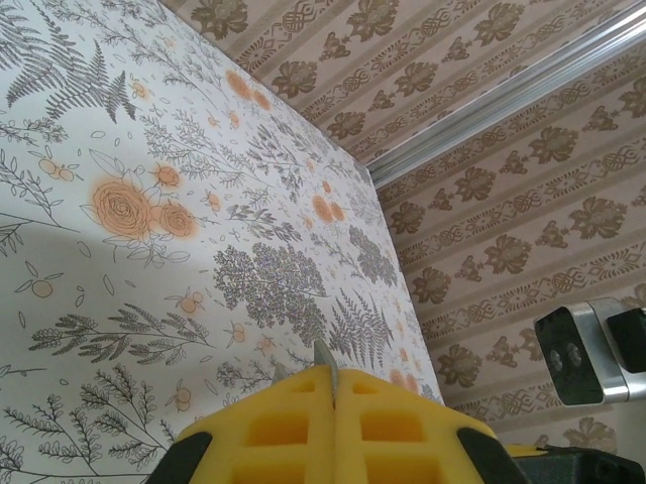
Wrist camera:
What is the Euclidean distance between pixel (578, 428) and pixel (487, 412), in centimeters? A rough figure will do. I'd say 12 cm.
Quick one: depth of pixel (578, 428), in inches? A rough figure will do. I'd say 20 in.
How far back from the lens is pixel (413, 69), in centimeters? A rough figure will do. Around 60 cm.
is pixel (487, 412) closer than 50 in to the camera Yes.
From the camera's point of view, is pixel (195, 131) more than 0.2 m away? Yes.
